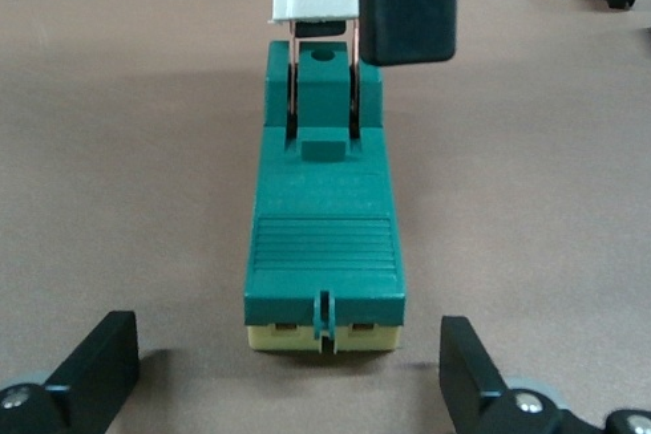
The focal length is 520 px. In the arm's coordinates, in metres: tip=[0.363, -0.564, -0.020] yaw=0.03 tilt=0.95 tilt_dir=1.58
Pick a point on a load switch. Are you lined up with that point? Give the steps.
Load switch: pixel (324, 210)
Spot straight below the gripper: (288, 344)
Gap right in the picture: about 0.012 m
Gap up in the picture: about 0.023 m
Picture right, in the arm's axes = (cos(yaw), sin(yaw)) = (cos(0.03), sin(0.03)) = (1.000, 0.030)
Picture up, in the arm's axes = (-sin(yaw), cos(yaw)) = (-0.030, 1.000)
Move = gap right * picture right + gap up * picture up = 0.012 * (1.000, 0.030) + 0.023 * (-0.030, 1.000) = (0.011, 0.023) m
Goal = tip + move = (0.363, -0.564) + (0.011, 0.023) = (0.374, -0.541) m
Length of the move = sqrt(0.011^2 + 0.023^2) = 0.025 m
Lined up (within 0.02 m)? 0.025 >= 0.02, so no
